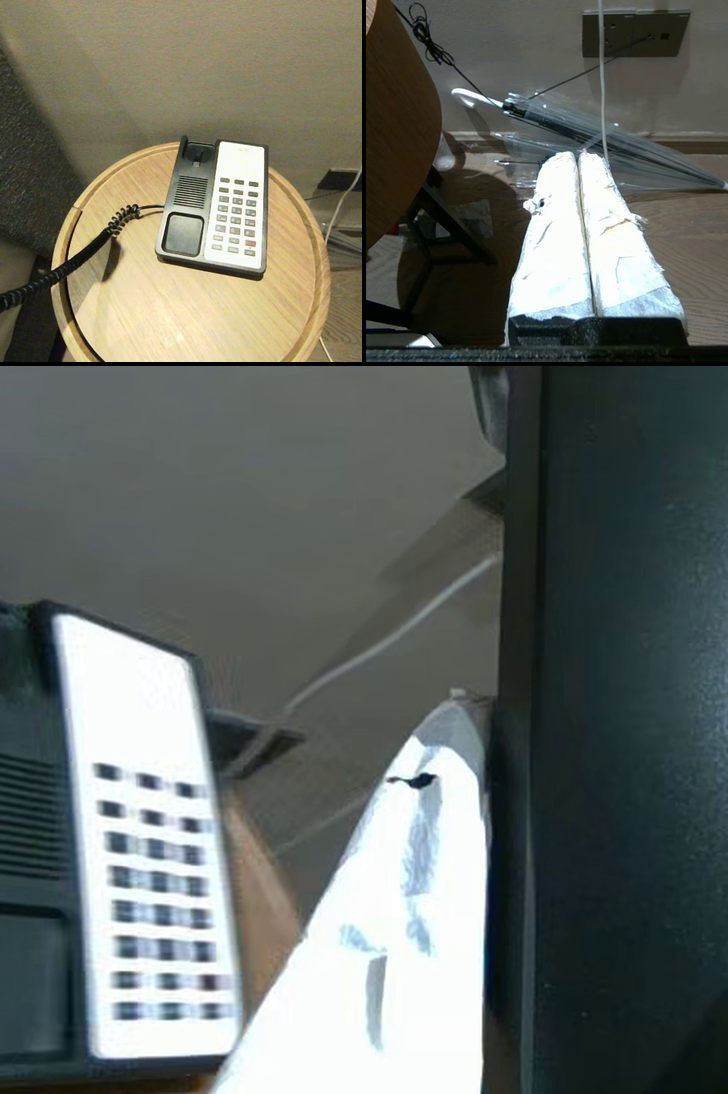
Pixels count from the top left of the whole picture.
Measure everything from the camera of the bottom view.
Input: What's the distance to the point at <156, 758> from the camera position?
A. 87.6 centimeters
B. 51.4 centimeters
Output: B
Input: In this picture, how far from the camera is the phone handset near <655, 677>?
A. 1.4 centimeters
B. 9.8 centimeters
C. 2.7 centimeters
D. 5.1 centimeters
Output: B
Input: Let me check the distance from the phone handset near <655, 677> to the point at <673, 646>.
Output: 0.4 centimeters
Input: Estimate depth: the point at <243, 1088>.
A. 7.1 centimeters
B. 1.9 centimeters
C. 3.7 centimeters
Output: A
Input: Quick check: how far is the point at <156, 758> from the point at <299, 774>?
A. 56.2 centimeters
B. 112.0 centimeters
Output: A
